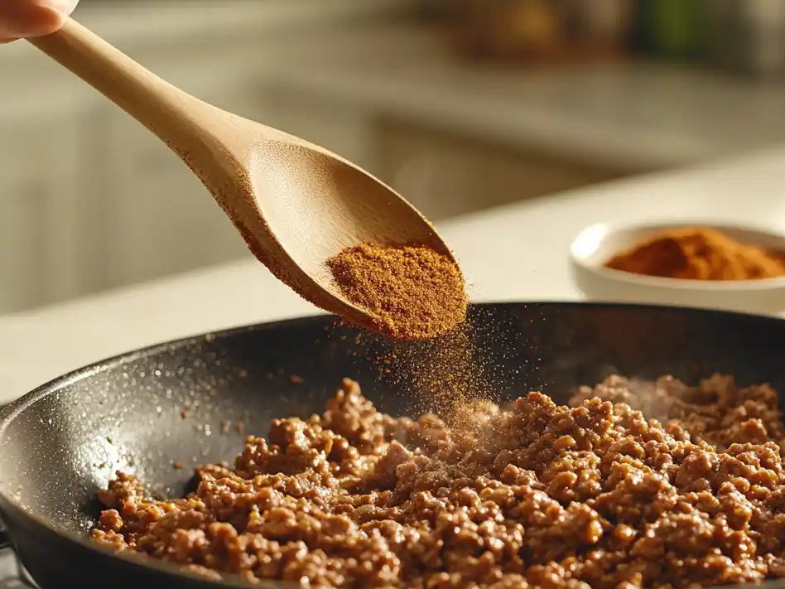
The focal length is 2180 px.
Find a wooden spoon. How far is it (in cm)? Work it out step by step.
Position in the image: (262, 179)
Edges: (45, 36), (443, 300)
Span in the image = sqrt((443 - 45)**2 + (300 - 36)**2) = 478 px
Real span ~ 15.4 cm
Depth = focal length * real span / span in the image = 2180 * 15.4 / 478 = 70.2 cm
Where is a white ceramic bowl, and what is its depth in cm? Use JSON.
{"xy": [693, 288], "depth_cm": 82.8}
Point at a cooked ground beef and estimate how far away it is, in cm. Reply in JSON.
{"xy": [546, 495], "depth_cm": 63.4}
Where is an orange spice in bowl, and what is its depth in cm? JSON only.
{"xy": [705, 256], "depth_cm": 86.1}
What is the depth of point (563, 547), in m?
0.61
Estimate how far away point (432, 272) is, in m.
0.73
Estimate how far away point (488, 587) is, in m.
0.60
